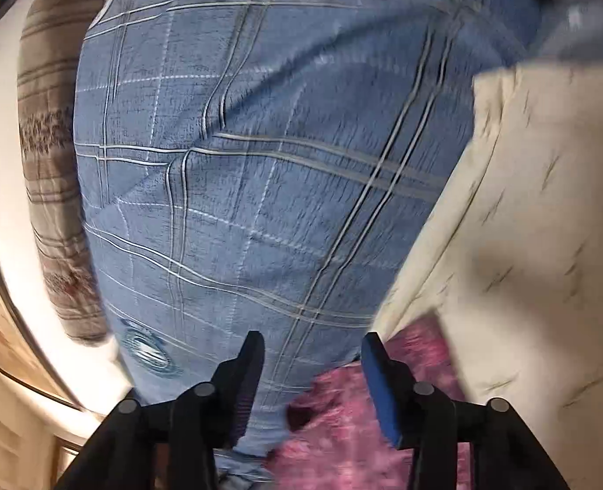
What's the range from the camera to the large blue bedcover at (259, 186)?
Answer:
About 202 millimeters.
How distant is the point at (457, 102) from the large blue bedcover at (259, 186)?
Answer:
About 159 millimeters.
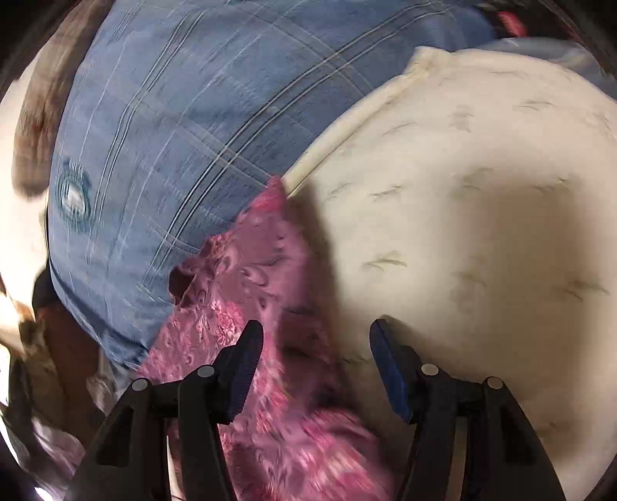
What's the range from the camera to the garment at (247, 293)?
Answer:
About 170 millimeters.
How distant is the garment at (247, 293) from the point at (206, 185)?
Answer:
About 169 millimeters.
